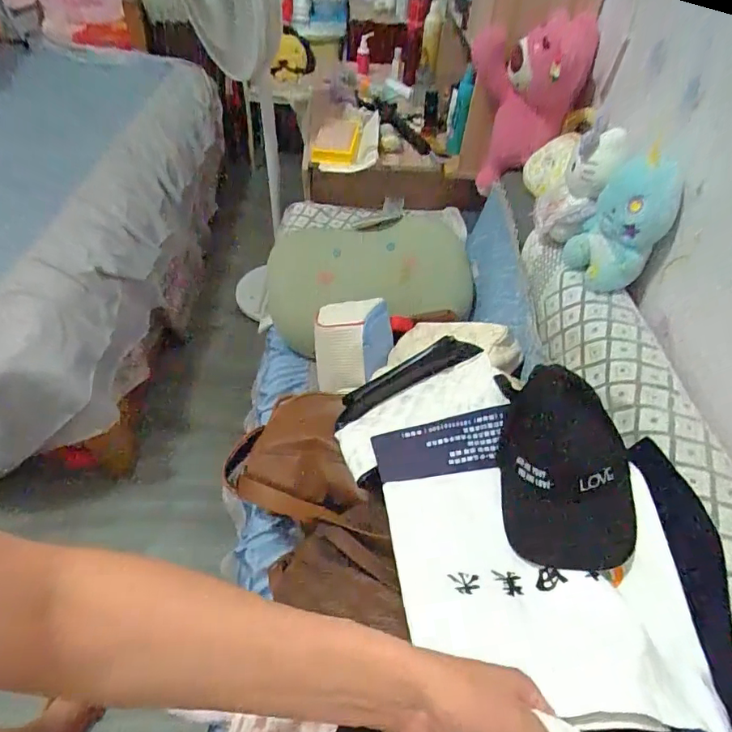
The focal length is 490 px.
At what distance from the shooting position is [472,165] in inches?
50.19

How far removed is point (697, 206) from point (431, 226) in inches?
23.67

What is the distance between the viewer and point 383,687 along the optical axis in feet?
0.932

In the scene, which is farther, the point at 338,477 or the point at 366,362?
the point at 366,362

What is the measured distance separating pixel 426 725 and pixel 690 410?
0.583 metres

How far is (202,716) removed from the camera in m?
0.693

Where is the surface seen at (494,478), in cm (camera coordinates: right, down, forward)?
(17.1, 15.1, 65.1)

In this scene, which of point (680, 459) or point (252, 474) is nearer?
point (680, 459)

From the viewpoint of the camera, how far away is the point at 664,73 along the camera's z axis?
2.591ft

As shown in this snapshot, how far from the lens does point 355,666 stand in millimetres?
286

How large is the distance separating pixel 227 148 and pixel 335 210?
2.037 feet

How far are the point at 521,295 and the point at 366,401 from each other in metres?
0.455

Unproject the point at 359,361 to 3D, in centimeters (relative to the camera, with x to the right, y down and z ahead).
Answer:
(-1.5, -1.0, 104.9)

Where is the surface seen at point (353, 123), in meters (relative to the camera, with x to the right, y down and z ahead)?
(-0.035, -0.674, 1.357)

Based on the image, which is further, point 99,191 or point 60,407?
point 99,191

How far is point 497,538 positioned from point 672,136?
2.212ft

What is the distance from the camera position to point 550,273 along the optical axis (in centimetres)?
92.3

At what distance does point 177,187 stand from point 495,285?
1.097 metres

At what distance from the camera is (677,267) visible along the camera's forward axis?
30.55 inches

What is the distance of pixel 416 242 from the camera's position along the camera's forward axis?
123.4cm

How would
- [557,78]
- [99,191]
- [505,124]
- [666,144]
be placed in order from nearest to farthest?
1. [666,144]
2. [557,78]
3. [505,124]
4. [99,191]

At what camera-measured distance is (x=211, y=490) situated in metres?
1.354

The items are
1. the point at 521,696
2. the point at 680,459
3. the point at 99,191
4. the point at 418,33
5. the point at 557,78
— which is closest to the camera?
the point at 521,696
